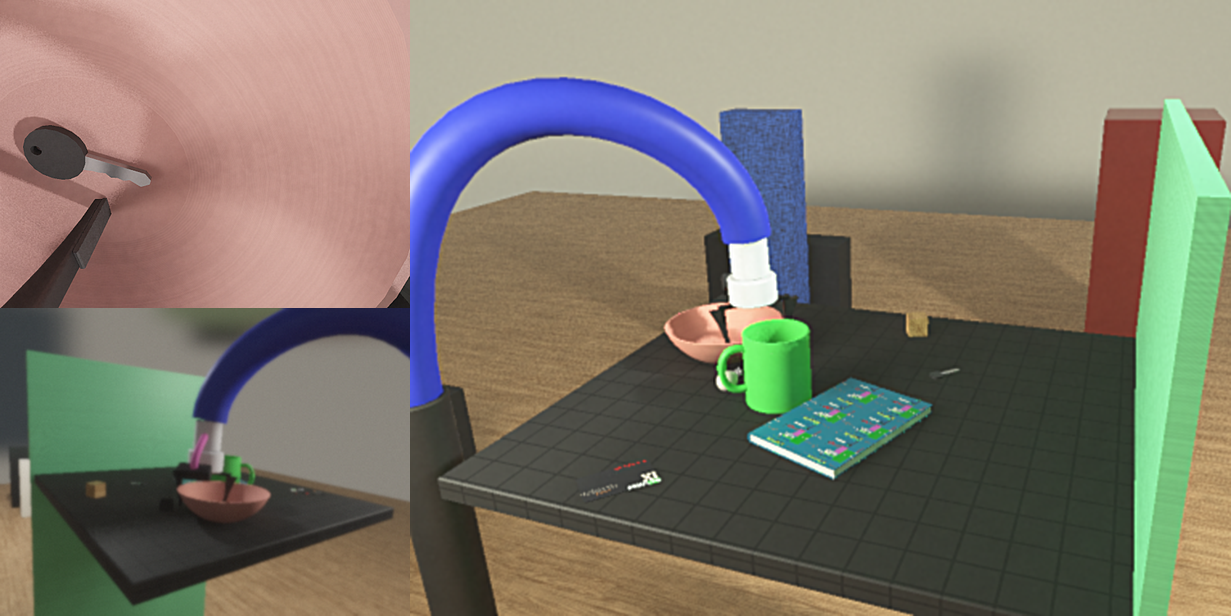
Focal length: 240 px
1. What distance separates the bowl seen at x=220, y=145 from the camera? Reply in plain English.
Relative to the camera, the bowl seen at x=220, y=145 sits at a depth of 0.088 metres.
2. camera to the key seen at x=73, y=157 distance pls
Reply in plain English.
Seen from the camera, the key seen at x=73, y=157 lies at a depth of 0.091 metres.
3. What is the range offset of the surface at x=143, y=281 behind the surface at x=85, y=147? Reply in plain English.
The surface at x=143, y=281 sits deeper in the scene than the surface at x=85, y=147, by 0.030 metres.
4. Distance of the surface at x=327, y=256 from the lens? Reply in plain English.
The z-distance from the camera to the surface at x=327, y=256 is 0.073 metres.
5. Find the distance between the surface at x=328, y=219 and the camera. Reply in plain English.
The camera is separated from the surface at x=328, y=219 by 0.068 metres.
6. Along the viewing direction, how far away is the surface at x=177, y=291? Reply in plain English.
From the lens, the surface at x=177, y=291 is about 0.118 metres away.
